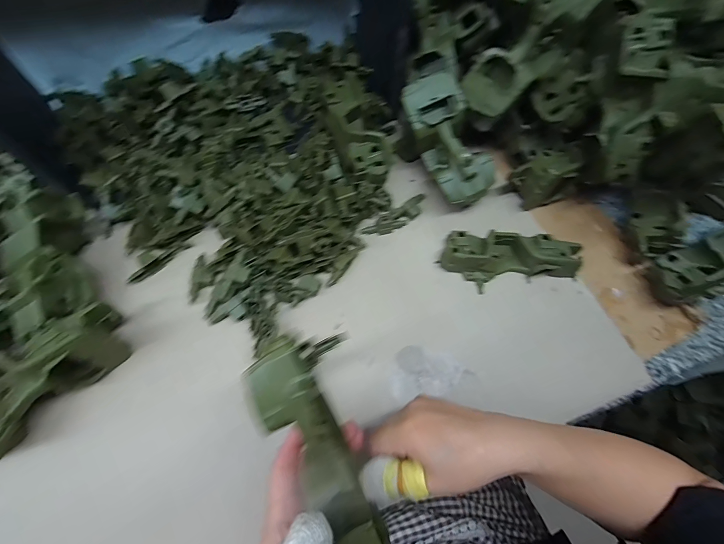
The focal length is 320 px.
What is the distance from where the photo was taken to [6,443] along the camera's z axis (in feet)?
0.987

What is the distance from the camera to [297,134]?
519 millimetres

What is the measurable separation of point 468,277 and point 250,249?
287 millimetres

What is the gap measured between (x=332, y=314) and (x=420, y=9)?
1.434 ft

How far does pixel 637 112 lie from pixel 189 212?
22.70 inches

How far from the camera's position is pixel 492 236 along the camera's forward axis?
1.373ft

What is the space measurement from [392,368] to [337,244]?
0.546 ft

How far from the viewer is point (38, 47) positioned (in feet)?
1.372

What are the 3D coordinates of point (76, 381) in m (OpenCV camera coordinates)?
(-0.313, 0.119, 0.346)

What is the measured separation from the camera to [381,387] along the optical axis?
0.359 m

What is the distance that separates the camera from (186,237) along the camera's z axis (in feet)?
1.441

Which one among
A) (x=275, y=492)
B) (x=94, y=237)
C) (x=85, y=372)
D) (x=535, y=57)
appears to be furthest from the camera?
(x=94, y=237)

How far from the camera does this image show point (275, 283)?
15.34 inches

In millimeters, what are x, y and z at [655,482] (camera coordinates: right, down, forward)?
(246, 176, 266)

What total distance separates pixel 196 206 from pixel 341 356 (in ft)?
0.912

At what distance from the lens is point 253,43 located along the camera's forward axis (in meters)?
0.518

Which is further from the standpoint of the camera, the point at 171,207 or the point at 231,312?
the point at 171,207

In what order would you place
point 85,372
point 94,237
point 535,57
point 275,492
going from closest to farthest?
1. point 275,492
2. point 85,372
3. point 535,57
4. point 94,237

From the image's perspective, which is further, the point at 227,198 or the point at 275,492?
the point at 227,198

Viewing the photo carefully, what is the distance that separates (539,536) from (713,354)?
325 millimetres

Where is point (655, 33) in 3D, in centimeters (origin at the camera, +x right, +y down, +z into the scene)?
(31.2, -25.3, 33.7)

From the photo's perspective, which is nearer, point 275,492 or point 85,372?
point 275,492

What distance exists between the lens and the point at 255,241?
15.68 inches
